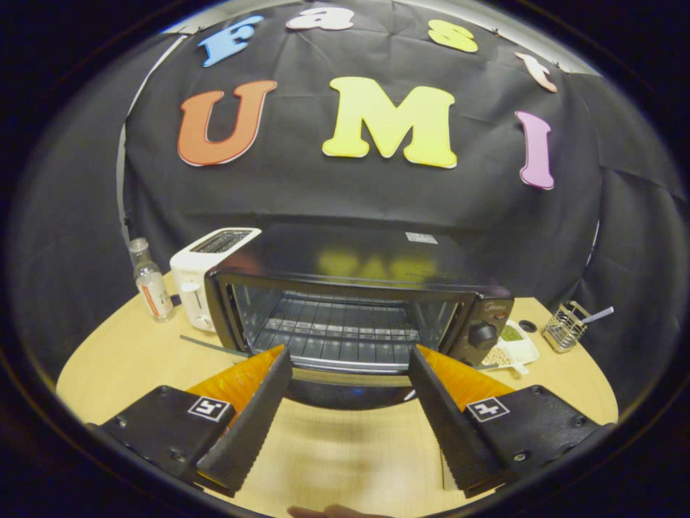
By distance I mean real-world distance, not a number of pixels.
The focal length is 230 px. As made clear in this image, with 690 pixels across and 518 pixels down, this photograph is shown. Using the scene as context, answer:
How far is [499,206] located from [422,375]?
632mm

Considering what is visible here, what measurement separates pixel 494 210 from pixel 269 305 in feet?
2.048

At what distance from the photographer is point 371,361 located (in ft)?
0.947

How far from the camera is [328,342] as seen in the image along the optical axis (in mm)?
326

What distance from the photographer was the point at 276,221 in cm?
57.5

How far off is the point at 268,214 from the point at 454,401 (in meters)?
0.592

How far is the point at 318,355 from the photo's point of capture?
296 millimetres

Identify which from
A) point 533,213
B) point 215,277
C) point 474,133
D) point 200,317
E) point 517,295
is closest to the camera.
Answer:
point 215,277

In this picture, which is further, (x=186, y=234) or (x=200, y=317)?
(x=186, y=234)

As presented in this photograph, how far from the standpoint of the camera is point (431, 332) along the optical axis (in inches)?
10.95

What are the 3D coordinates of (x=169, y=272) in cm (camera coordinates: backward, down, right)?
(-56.2, 4.4, -54.4)

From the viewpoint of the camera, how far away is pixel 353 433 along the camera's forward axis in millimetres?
205

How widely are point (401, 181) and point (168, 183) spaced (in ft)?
2.279

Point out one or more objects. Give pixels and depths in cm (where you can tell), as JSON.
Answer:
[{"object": "white slot toaster", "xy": [190, 262], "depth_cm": 31.2}, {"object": "round wooden table", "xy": [124, 352]}, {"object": "black toaster oven", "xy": [354, 288], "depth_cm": 20.4}, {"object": "wire rack", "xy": [333, 327]}, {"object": "small clear bottle", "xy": [149, 284]}, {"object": "control knob", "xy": [484, 335], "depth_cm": 20.2}]

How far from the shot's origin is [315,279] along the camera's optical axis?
21.0cm

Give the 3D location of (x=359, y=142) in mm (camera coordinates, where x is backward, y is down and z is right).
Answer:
(-505, -333, 34)

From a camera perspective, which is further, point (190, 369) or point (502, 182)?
point (502, 182)

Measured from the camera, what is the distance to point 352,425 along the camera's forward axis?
21.9cm
